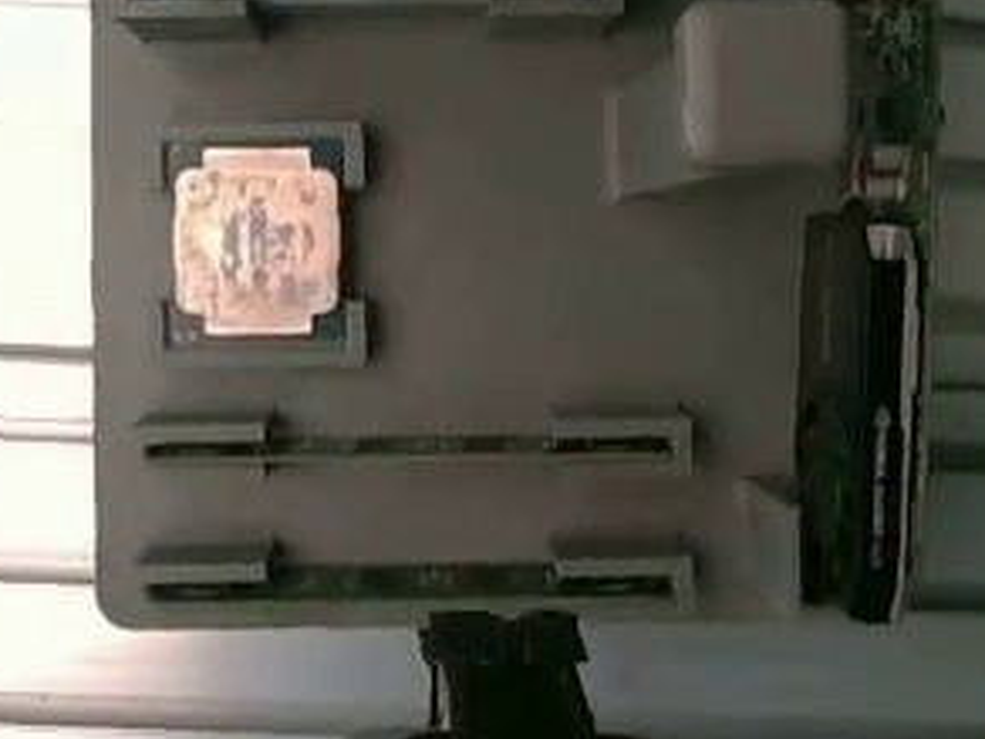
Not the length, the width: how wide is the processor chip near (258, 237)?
~4.3 cm
